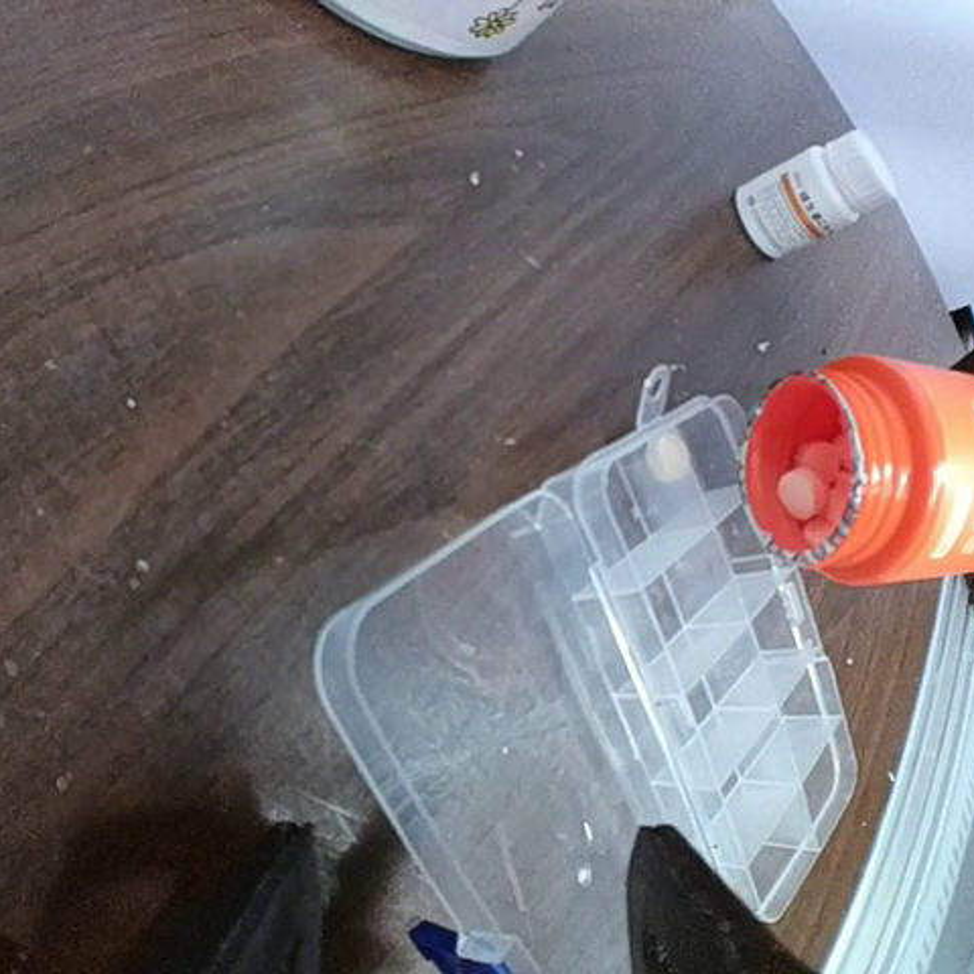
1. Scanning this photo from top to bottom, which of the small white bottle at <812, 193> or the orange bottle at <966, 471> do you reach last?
the orange bottle
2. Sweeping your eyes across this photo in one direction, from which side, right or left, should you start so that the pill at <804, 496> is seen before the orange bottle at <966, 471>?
left
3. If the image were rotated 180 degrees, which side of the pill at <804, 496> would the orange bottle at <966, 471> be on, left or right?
left
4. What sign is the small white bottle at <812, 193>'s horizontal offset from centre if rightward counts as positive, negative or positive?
positive
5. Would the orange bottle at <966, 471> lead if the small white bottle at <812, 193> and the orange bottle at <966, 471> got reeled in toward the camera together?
yes
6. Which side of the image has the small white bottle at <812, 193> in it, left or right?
right
